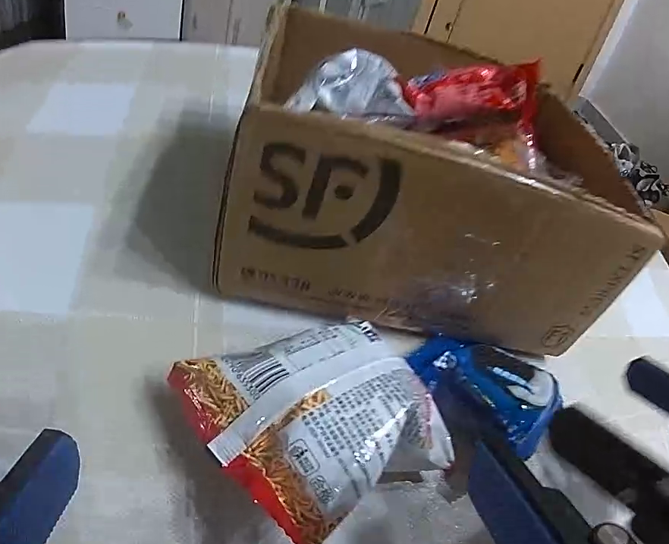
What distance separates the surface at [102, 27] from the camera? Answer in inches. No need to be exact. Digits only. 53
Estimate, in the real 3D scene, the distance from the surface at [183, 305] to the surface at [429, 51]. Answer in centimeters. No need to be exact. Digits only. 25
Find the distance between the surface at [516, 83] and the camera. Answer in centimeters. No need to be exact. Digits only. 25
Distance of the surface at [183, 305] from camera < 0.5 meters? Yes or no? Yes
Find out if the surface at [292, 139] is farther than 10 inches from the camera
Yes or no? No
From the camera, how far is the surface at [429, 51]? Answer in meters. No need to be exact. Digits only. 0.31
